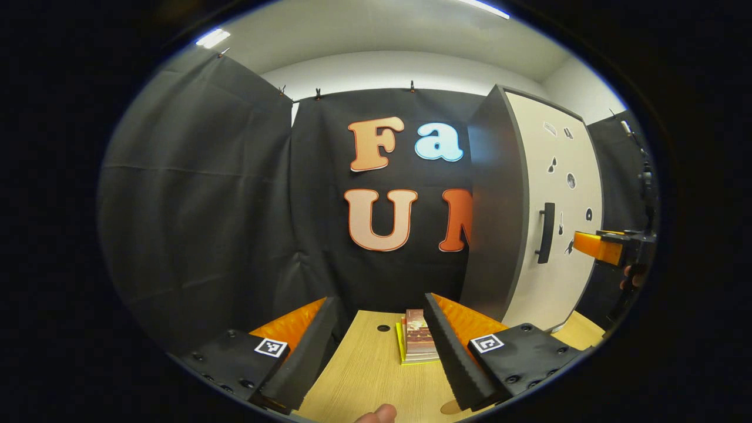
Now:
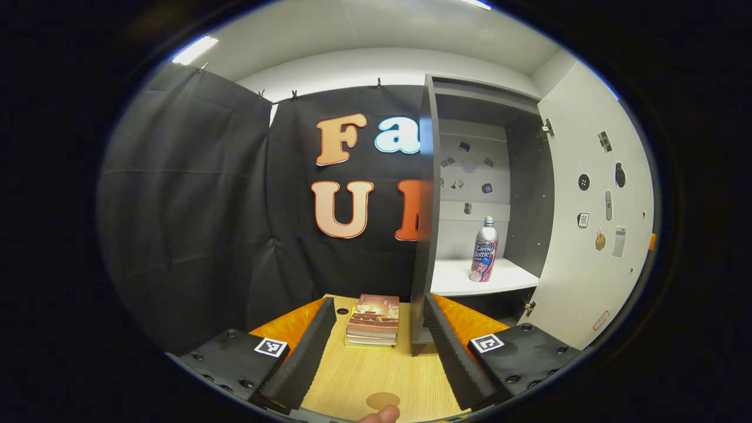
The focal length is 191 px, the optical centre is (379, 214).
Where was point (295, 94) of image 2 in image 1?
[318, 92]
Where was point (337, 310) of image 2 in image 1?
[377, 327]
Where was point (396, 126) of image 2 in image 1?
[435, 132]
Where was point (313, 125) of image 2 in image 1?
[344, 126]
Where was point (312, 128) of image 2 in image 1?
[343, 130]
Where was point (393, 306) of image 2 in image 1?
hidden
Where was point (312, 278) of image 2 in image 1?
[340, 295]
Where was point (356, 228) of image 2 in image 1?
[397, 240]
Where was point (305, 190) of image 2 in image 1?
[335, 198]
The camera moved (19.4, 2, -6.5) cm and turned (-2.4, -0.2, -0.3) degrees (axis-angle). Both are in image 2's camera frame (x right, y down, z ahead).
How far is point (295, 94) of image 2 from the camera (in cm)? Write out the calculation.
Same point in image 1: (318, 92)
Lens distortion: too large to triangulate
Depth by eye ≈ 87.8 cm
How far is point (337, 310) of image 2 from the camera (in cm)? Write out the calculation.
Same point in image 1: (377, 327)
Lens distortion: too large to triangulate
Depth by eye ≈ 80.3 cm
